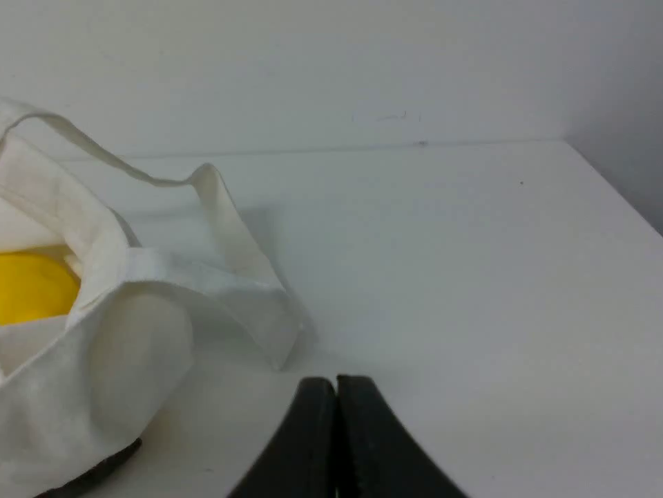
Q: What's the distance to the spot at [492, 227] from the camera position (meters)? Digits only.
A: 0.512
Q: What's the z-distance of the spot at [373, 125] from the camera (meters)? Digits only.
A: 0.612
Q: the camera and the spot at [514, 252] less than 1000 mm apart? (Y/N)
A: Y.
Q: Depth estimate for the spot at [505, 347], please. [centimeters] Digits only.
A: 39.4
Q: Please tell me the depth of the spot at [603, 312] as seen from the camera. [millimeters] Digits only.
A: 424
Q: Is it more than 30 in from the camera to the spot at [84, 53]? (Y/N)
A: N.
